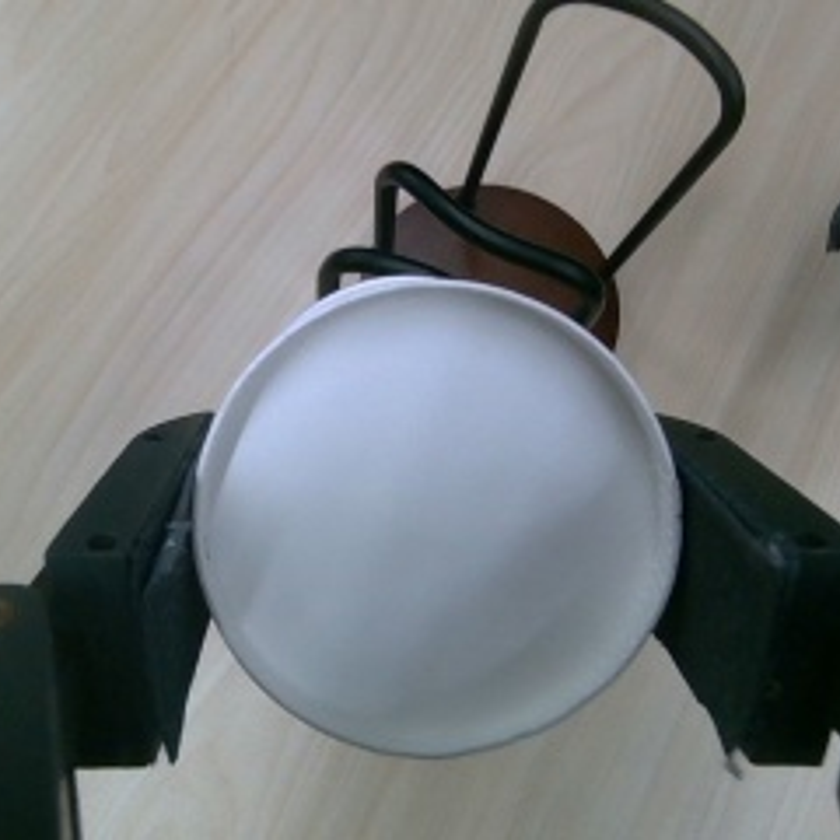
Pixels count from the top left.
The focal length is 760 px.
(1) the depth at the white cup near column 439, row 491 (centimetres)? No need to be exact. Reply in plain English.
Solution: From the viewpoint of this photo, the white cup near column 439, row 491 is 9 cm away.
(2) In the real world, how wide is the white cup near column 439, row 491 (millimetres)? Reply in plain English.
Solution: The real width of the white cup near column 439, row 491 is roughly 53 mm.
